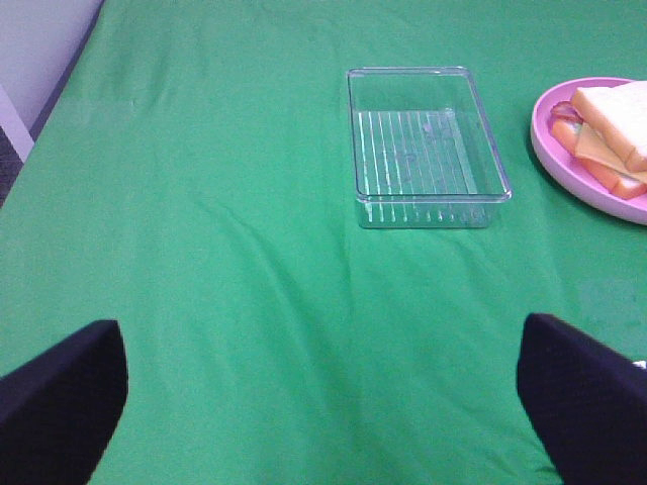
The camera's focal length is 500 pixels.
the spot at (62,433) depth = 9.3 cm.
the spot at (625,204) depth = 44.7 cm.
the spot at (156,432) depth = 34.3 cm.
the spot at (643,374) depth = 9.0 cm.
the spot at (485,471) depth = 33.1 cm.
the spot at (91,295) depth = 41.1 cm.
